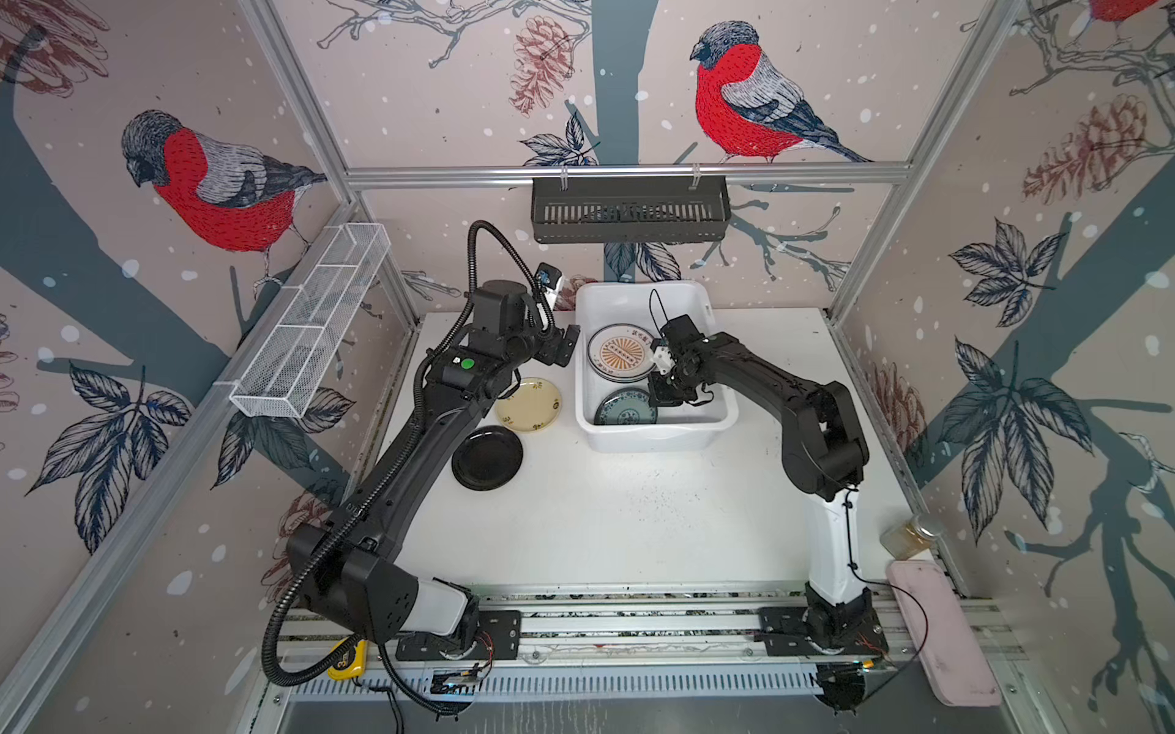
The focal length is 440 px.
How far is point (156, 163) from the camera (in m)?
0.579
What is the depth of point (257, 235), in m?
0.745
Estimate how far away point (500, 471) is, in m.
0.930
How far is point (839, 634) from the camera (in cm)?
64.8
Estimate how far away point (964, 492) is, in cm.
83.0
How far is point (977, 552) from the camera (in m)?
0.805
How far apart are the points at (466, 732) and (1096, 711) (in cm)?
89.9
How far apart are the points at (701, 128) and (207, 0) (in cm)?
83.9
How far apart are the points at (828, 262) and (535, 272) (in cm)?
85.9
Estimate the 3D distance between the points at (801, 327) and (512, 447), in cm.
82.6
